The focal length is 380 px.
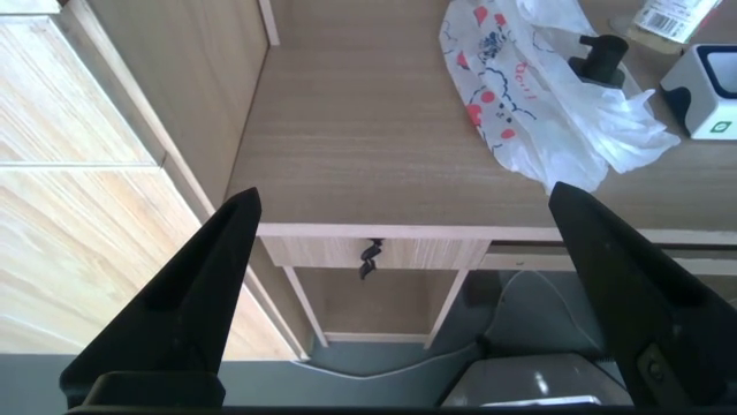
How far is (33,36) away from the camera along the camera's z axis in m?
0.220

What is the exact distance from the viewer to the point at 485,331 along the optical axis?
40.46 inches

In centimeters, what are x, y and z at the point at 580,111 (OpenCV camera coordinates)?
(19.4, -9.5, 34.1)

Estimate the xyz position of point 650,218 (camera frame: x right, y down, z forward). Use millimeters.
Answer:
(311, 1, 415)

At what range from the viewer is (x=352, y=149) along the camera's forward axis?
47.0cm

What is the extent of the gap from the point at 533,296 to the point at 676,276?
109.0 centimetres

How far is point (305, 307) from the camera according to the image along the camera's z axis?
0.732 meters

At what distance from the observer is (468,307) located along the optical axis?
1063 mm

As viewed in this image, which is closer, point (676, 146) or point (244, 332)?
point (676, 146)

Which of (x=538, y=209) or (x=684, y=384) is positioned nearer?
(x=684, y=384)

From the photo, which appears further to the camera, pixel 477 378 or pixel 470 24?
pixel 477 378

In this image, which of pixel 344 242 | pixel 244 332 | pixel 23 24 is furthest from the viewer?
pixel 244 332

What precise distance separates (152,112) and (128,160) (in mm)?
50

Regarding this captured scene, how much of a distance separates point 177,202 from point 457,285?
44.2 centimetres

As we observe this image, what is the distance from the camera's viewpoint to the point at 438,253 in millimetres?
491

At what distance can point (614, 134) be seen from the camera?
33.8 cm

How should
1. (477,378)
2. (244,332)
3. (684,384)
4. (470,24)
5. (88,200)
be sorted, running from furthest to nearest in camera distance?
1. (477,378)
2. (244,332)
3. (470,24)
4. (88,200)
5. (684,384)

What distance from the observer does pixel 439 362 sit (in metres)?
0.988

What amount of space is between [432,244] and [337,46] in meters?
0.338

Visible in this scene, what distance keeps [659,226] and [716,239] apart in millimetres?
68

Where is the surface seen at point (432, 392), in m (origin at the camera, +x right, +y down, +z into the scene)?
(0.168, 0.432, 0.951)

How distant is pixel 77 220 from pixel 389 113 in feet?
1.215

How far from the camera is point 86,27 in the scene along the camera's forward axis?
0.760 feet
